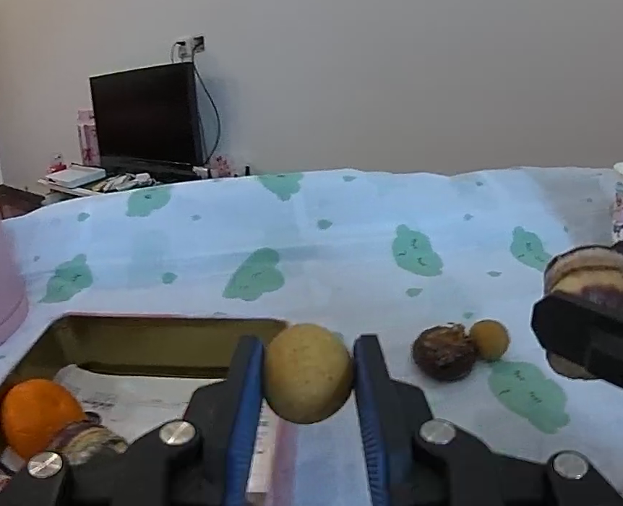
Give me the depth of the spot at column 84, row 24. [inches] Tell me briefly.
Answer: Estimated at 80.4 inches.
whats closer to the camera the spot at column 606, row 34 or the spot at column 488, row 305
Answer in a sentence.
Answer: The spot at column 488, row 305 is nearer the lens.
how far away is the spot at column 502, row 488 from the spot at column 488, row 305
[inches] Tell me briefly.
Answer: 10.7 inches or so.
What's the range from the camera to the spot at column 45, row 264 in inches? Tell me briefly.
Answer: Depth: 14.5 inches.
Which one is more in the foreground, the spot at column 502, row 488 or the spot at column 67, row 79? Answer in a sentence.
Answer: The spot at column 502, row 488 is closer to the camera.
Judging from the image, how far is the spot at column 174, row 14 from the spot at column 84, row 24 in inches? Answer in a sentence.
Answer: It's about 32.0 inches.
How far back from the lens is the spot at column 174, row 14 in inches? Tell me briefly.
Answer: About 66.6 inches.
